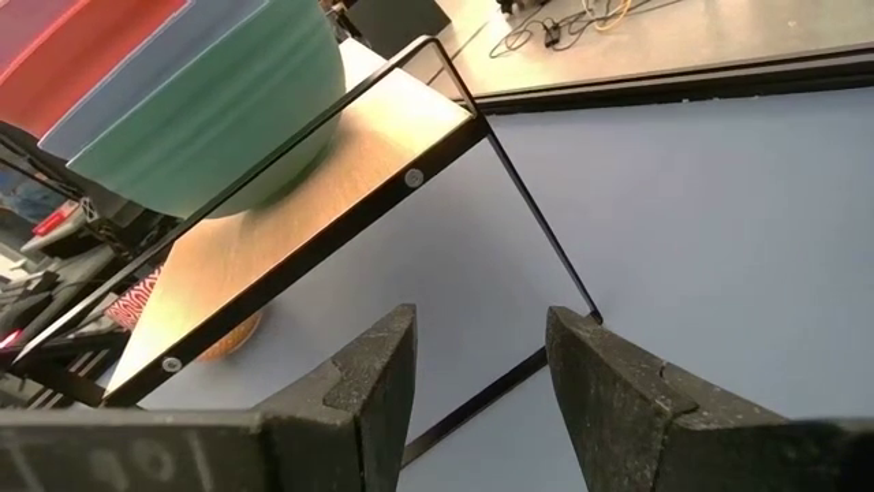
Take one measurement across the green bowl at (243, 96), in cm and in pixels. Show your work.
Actual span ≈ 12.2 cm
Edges: (120, 193), (330, 29)
Span in pixels = sqrt((330 - 120)^2 + (193 - 29)^2) = 266 px
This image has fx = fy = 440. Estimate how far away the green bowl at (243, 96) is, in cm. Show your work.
Depth = focal length * actual span / span in pixels = 440 * 12.2 / 266 = 20.2 cm
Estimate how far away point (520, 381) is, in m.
0.27
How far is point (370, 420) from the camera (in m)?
0.07
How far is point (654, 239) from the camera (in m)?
0.29
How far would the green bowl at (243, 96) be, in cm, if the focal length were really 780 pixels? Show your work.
Depth = focal length * actual span / span in pixels = 780 * 12.2 / 266 = 35.8 cm
